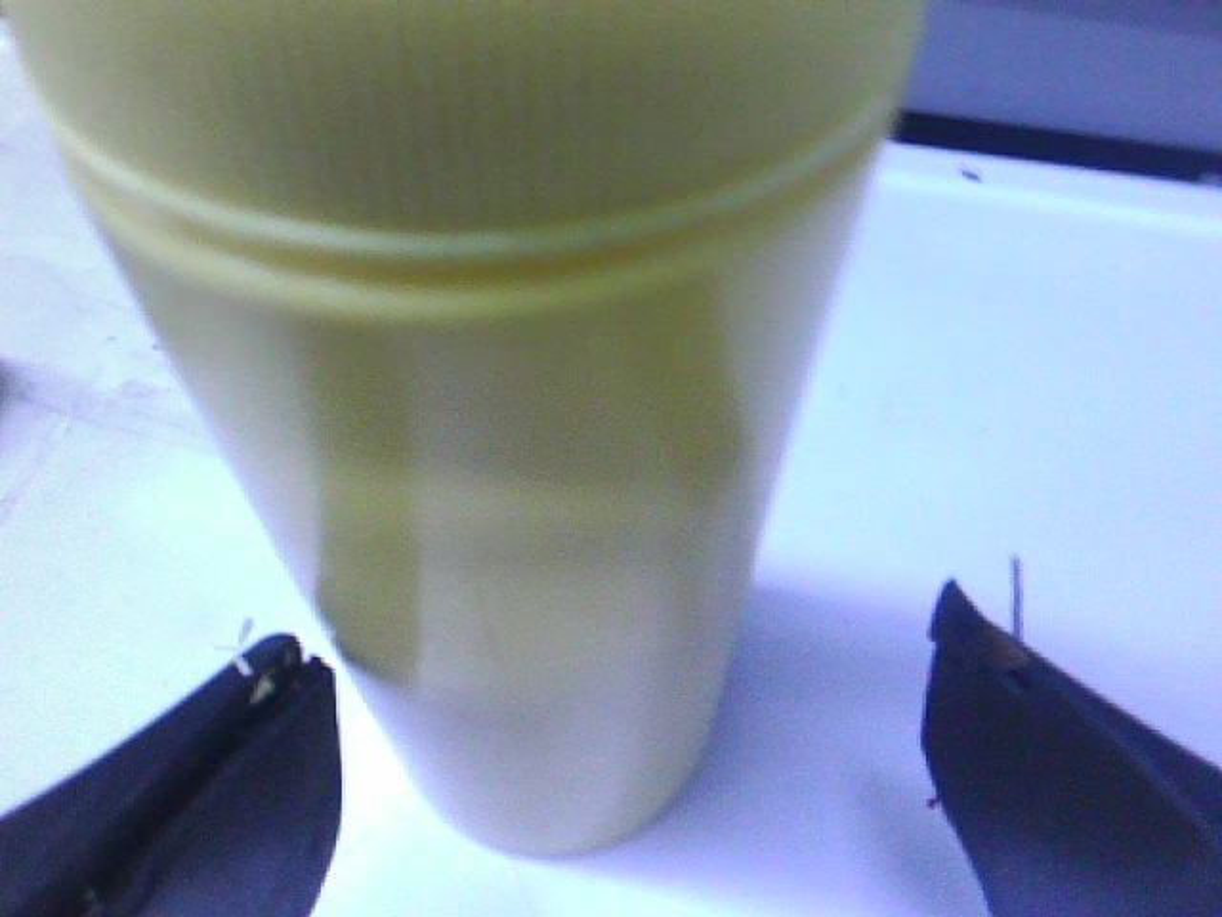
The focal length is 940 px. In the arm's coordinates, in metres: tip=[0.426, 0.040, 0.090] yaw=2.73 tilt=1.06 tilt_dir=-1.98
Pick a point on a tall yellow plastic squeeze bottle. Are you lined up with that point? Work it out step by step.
Tall yellow plastic squeeze bottle: pixel (482, 266)
Going straight down, the gripper lands at: (629, 694)
Offset right in the picture ≈ -0.010 m
Offset up in the picture ≈ 0.000 m
Picture right, in the arm's axes = (cos(yaw), sin(yaw)) = (cos(2.73), sin(2.73)) = (-0.916, 0.400)
Picture up, in the arm's axes = (-sin(yaw), cos(yaw)) = (-0.400, -0.916)
Move = offset right * picture right + offset up * picture up = -0.010 * (-0.916, 0.400) + 0.000 * (-0.400, -0.916) = (0.009, -0.004) m
Target = tip + move = (0.426, 0.040) + (0.009, -0.004) = (0.435, 0.036) m
Distance to move = sqrt(0.009^2 + (-0.004)^2) = 0.010 m
Lined up (within 0.02 m)? 0.010 < 0.02, so yes
